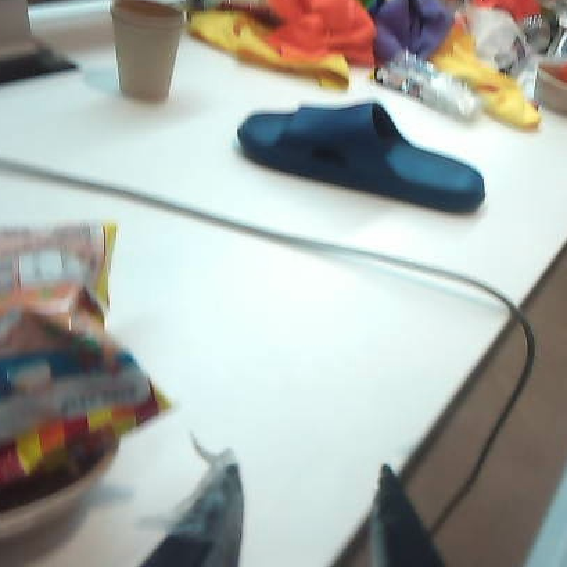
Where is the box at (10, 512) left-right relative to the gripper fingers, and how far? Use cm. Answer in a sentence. That's 15.6 centimeters left.
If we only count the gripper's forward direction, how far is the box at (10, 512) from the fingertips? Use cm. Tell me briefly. Estimated 12.5 centimeters.
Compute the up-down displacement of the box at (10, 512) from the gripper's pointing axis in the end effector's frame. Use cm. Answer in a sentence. It's 17.1 centimeters down.
